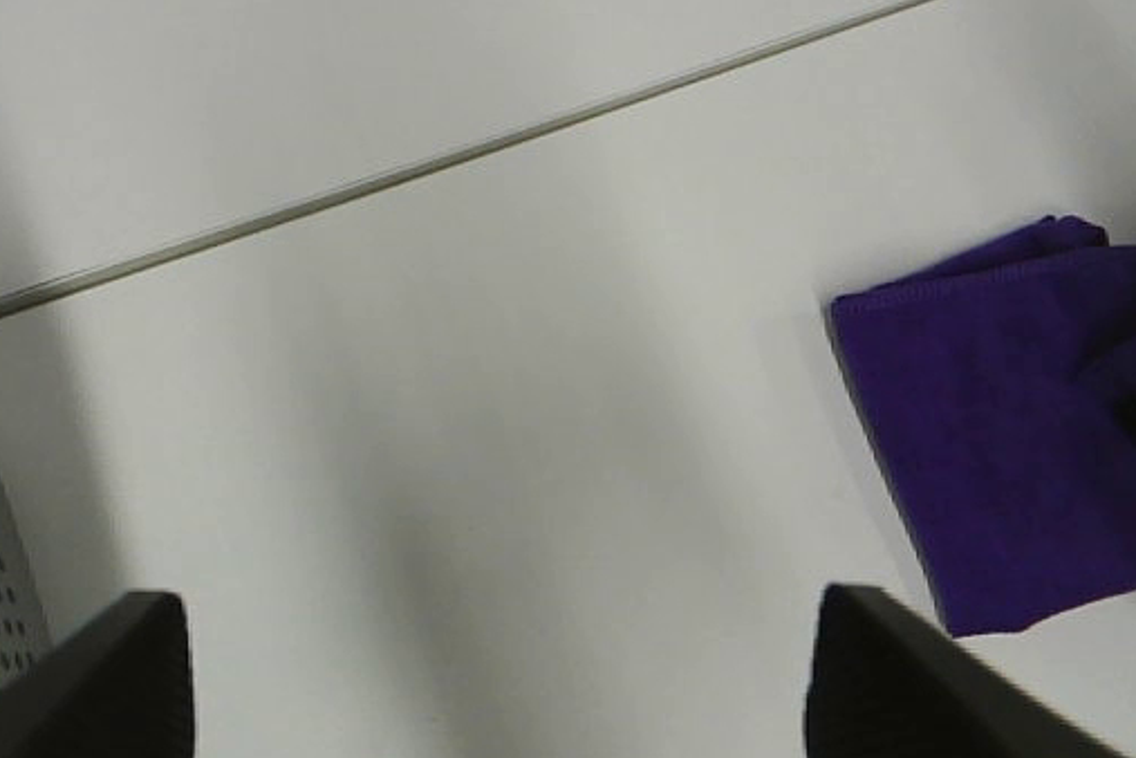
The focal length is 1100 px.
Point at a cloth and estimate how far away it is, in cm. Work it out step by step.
Pixel: (1034, 375)
Edges: (1009, 235), (1119, 593)
Span in pixels = √((1119 - 1009)² + (593 - 235)²) = 375 px
True span ≈ 13.4 cm
Depth = focal length · true span / span in pixels = 1100 · 13.4 / 375 = 39.3 cm
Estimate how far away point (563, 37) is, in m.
0.436
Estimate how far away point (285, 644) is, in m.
0.380
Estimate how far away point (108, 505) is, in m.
0.391
